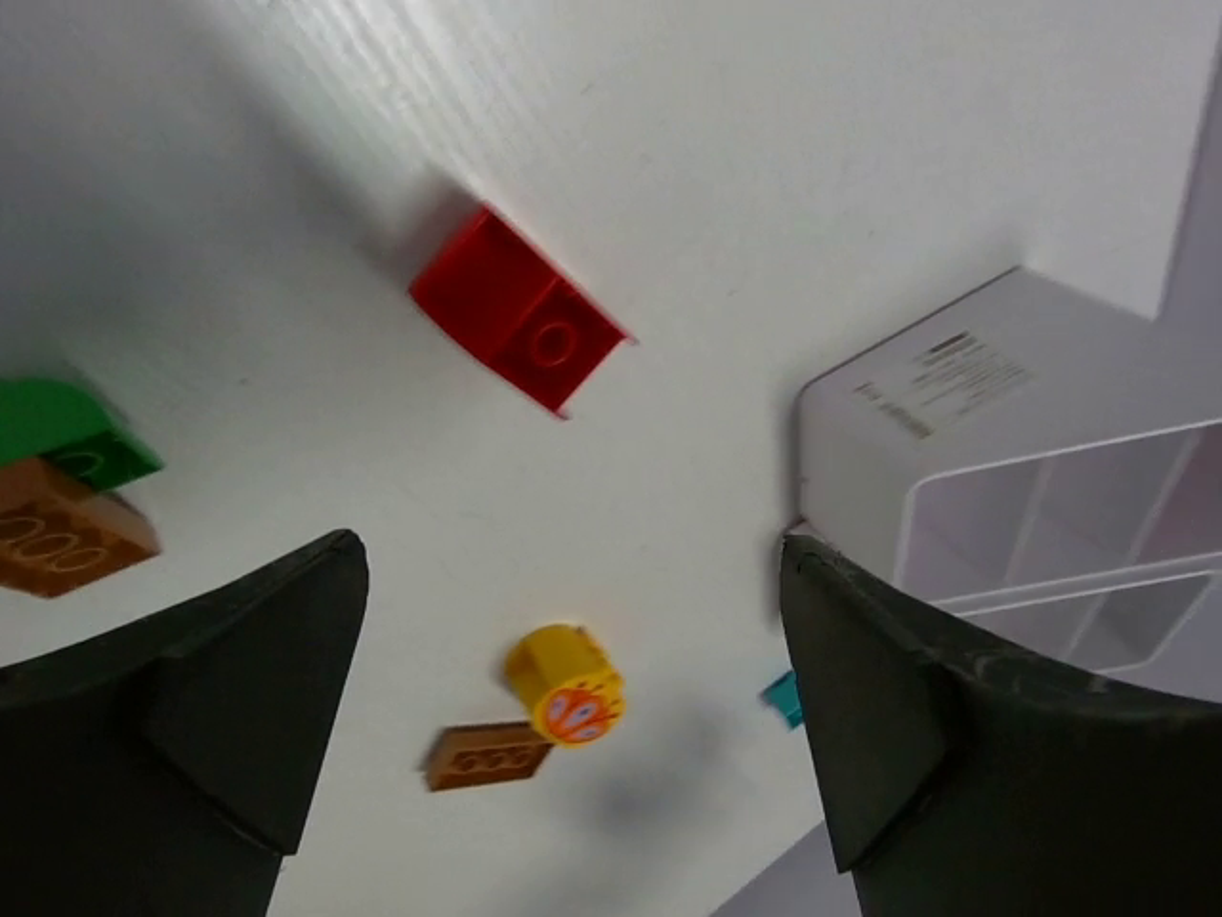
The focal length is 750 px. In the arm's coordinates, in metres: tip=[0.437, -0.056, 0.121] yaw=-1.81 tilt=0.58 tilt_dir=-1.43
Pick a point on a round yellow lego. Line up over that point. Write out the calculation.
Round yellow lego: at (562, 677)
Going straight down, the gripper lands at: (390, 326)
Gap right in the picture ≈ 0.038 m
Gap up in the picture ≈ -0.170 m
Picture right, in the arm's axes = (cos(yaw), sin(yaw)) = (cos(-1.81), sin(-1.81)) = (-0.237, -0.972)
Picture up, in the arm's axes = (-sin(yaw), cos(yaw)) = (0.972, -0.237)
Move = gap right · picture right + gap up · picture up = 0.038 · (-0.237, -0.972) + (-0.170) · (0.972, -0.237) = (-0.174, 0.003) m
New position = tip + move = (0.437, -0.056) + (-0.174, 0.003) = (0.263, -0.053) m
Distance to move = √((-0.174)² + 0.003²) = 0.174 m
Lined up before the move (within 0.02 m)? 0.174 ≥ 0.02, so no
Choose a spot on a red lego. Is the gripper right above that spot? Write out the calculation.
Red lego: at (489, 287)
Going straight down, the gripper lands at: (390, 326)
Gap right in the picture ≈ 0.018 m
Gap up in the picture ≈ 0.022 m
Picture right, in the arm's axes = (cos(yaw), sin(yaw)) = (cos(-1.81), sin(-1.81)) = (-0.237, -0.972)
Picture up, in the arm's axes = (-sin(yaw), cos(yaw)) = (0.972, -0.237)
Move = gap right · picture right + gap up · picture up = 0.018 · (-0.237, -0.972) + 0.022 · (0.972, -0.237) = (0.017, -0.023) m
New position = tip + move = (0.437, -0.056) + (0.017, -0.023) = (0.454, -0.079) m
Distance to move = √(0.017² + (-0.023)²) = 0.029 m
Lined up (within 0.02 m)? 0.029 ≥ 0.02, so no
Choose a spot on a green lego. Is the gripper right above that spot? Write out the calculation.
Green lego: at (52, 421)
Going straight down, the gripper lands at: (390, 326)
Gap right in the picture ≈ -0.084 m
Gap up in the picture ≈ 0.012 m (measured in the arm's xy plane; from this camera angle, the point appears below the landing spot)
Picture right, in the arm's axes = (cos(yaw), sin(yaw)) = (cos(-1.81), sin(-1.81)) = (-0.237, -0.972)
Picture up, in the arm's axes = (-sin(yaw), cos(yaw)) = (0.972, -0.237)
Move = gap right · picture right + gap up · picture up = -0.084 · (-0.237, -0.972) + 0.012 · (0.972, -0.237) = (0.032, 0.079) m
New position = tip + move = (0.437, -0.056) + (0.032, 0.079) = (0.469, 0.023) m
Distance to move = √(0.032² + 0.079²) = 0.085 m
Lined up (within 0.02 m)? 0.085 ≥ 0.02, so no
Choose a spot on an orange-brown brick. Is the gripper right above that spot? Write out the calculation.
Orange-brown brick: at (69, 535)
Going straight down, the gripper lands at: (390, 326)
Gap right in the picture ≈ -0.095 m
Gap up in the picture ≈ -0.024 m
Picture right, in the arm's axes = (cos(yaw), sin(yaw)) = (cos(-1.81), sin(-1.81)) = (-0.237, -0.972)
Picture up, in the arm's axes = (-sin(yaw), cos(yaw)) = (0.972, -0.237)
Move = gap right · picture right + gap up · picture up = -0.095 · (-0.237, -0.972) + (-0.024) · (0.972, -0.237) = (-0.001, 0.098) m
New position = tip + move = (0.437, -0.056) + (-0.001, 0.098) = (0.436, 0.042) m
Distance to move = √((-0.001)² + 0.098²) = 0.098 m
Lined up (within 0.02 m)? 0.098 ≥ 0.02, so no
